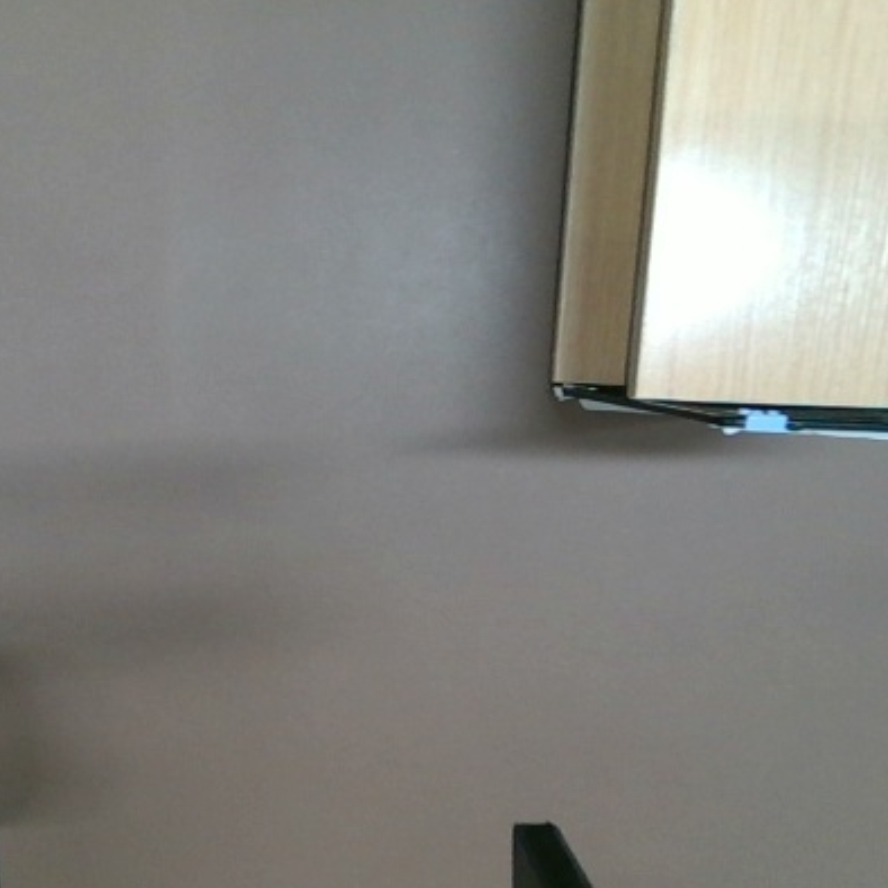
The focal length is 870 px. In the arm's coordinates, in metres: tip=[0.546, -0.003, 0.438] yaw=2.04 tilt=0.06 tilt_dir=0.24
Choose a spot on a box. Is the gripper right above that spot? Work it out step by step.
Box: pixel (783, 192)
Spot straight below the gripper: (316, 477)
Error right in the image ≈ 0.227 m
Error up in the image ≈ 0.153 m
Image right, in the arm's axes = (cos(yaw), sin(yaw)) = (cos(2.04), sin(2.04)) = (-0.452, 0.892)
Image up, in the arm's axes = (-sin(yaw), cos(yaw)) = (-0.892, -0.452)
Move = error right × image right + error up × image up = 0.227 × (-0.452, 0.892) + 0.153 × (-0.892, -0.452) = (-0.239, 0.133) m
Goal = tip + move = (0.546, -0.003) + (-0.239, 0.133) = (0.307, 0.130) m
Length of the move = √((-0.239)² + 0.133²) = 0.274 m
Lined up (within 0.02 m)? 0.274 ≥ 0.02, so no
